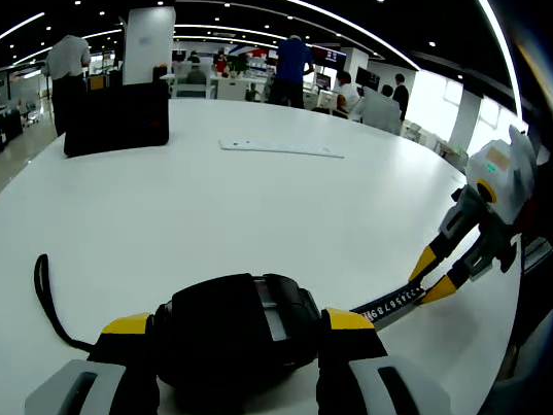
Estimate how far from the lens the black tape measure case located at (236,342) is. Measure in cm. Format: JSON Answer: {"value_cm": 6.8}
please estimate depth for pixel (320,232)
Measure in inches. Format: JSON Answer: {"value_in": 10.0}
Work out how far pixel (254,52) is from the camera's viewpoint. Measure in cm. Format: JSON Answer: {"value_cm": 502.0}
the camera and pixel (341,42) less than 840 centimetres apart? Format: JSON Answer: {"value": true}
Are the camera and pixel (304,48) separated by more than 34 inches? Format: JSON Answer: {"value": true}
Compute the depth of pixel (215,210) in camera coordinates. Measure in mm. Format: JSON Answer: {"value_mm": 247}
